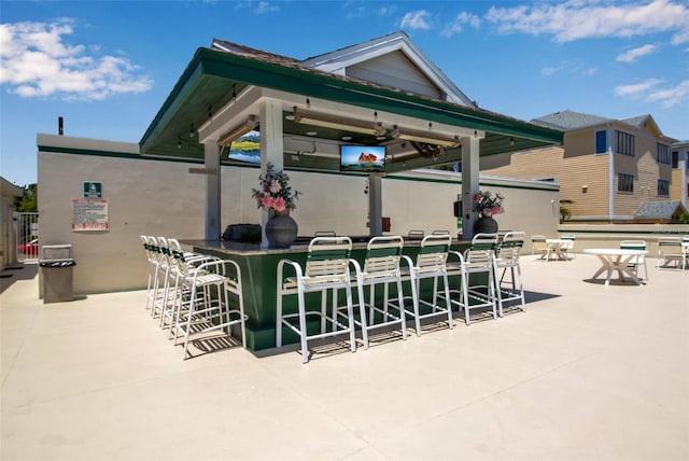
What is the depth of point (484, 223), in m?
5.902
